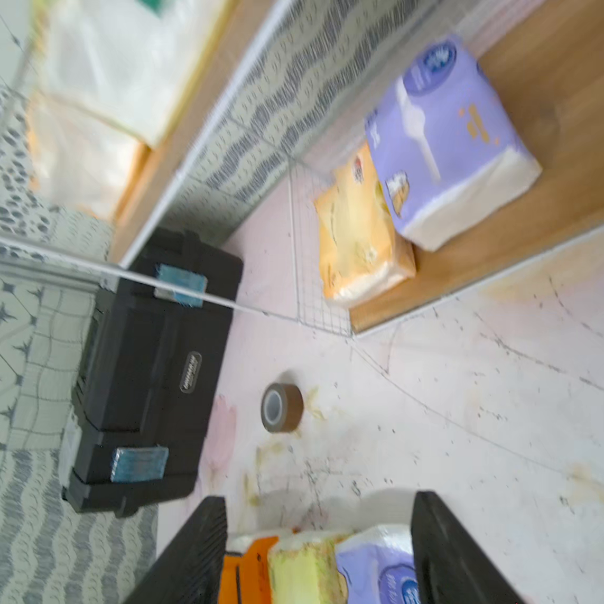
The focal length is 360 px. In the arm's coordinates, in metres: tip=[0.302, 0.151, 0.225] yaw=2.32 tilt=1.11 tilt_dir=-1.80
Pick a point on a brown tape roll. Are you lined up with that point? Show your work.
Brown tape roll: pixel (283, 397)
Going straight down, the gripper lands at: (567, 482)
Gap right in the picture ≈ -0.270 m
Gap up in the picture ≈ 0.077 m
Picture right, in the arm's axes = (cos(yaw), sin(yaw)) = (cos(2.32), sin(2.32)) = (-0.681, 0.732)
Picture up, in the arm's axes = (-sin(yaw), cos(yaw)) = (-0.732, -0.681)
Move = gap right * picture right + gap up * picture up = -0.270 * (-0.681, 0.732) + 0.077 * (-0.732, -0.681) = (0.128, -0.250) m
New position = tip + move = (0.302, 0.151) + (0.128, -0.250) = (0.430, -0.099) m
Distance to move = sqrt(0.128^2 + (-0.250)^2) = 0.281 m
Lined up (within 0.02 m)? 0.281 >= 0.02, so no
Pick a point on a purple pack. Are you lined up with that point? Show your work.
Purple pack: pixel (455, 164)
Going straight down, the gripper lands at: (567, 482)
Gap right in the picture ≈ -0.004 m
Gap up in the picture ≈ 0.197 m
Picture right, in the arm's axes = (cos(yaw), sin(yaw)) = (cos(2.32), sin(2.32)) = (-0.681, 0.732)
Picture up, in the arm's axes = (-sin(yaw), cos(yaw)) = (-0.732, -0.681)
Move = gap right * picture right + gap up * picture up = -0.004 * (-0.681, 0.732) + 0.197 * (-0.732, -0.681) = (-0.141, -0.137) m
New position = tip + move = (0.302, 0.151) + (-0.141, -0.137) = (0.161, 0.014) m
Distance to move = sqrt((-0.141)^2 + (-0.137)^2) = 0.197 m
Lined up (within 0.02 m)? 0.197 >= 0.02, so no
